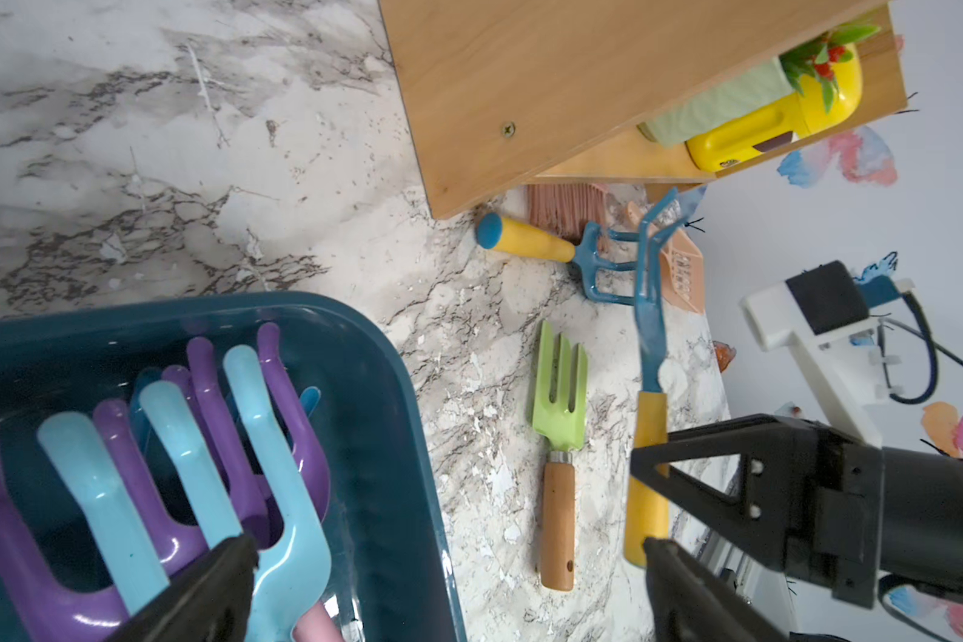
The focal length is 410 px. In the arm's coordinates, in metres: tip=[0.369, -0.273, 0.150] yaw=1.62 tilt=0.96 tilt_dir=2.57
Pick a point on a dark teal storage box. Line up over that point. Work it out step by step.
Dark teal storage box: pixel (66, 358)
Where the gripper would land: (302, 511)
Gap right in the image: about -0.079 m
Gap up in the image: about 0.048 m
Image right, in the arm's axes = (cos(yaw), sin(yaw)) = (cos(1.62), sin(1.62)) = (-0.049, 0.999)
Image up, in the arm's axes = (-sin(yaw), cos(yaw)) = (-0.999, -0.049)
Move = gap right * image right + gap up * image up = -0.079 * (-0.049, 0.999) + 0.048 * (-0.999, -0.049) = (-0.044, -0.081) m
Goal = tip + move = (0.369, -0.273) + (-0.044, -0.081) = (0.325, -0.354) m
Distance to move = sqrt((-0.044)^2 + (-0.081)^2) = 0.092 m
Lined up already (within 0.02 m)? 0.092 >= 0.02, so no
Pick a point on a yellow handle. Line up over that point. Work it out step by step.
Yellow handle: pixel (503, 235)
Where the gripper would land: (302, 511)
Gap right in the image: about 0.135 m
Gap up in the image: about 0.160 m
Image right, in the arm's axes = (cos(yaw), sin(yaw)) = (cos(1.62), sin(1.62)) = (-0.049, 0.999)
Image up, in the arm's axes = (-sin(yaw), cos(yaw)) = (-0.999, -0.049)
Move = gap right * image right + gap up * image up = 0.135 * (-0.049, 0.999) + 0.160 * (-0.999, -0.049) = (-0.166, 0.127) m
Goal = tip + move = (0.369, -0.273) + (-0.166, 0.127) = (0.203, -0.146) m
Distance to move = sqrt((-0.166)^2 + 0.127^2) = 0.209 m
Lined up already (within 0.02 m)? 0.209 >= 0.02, so no
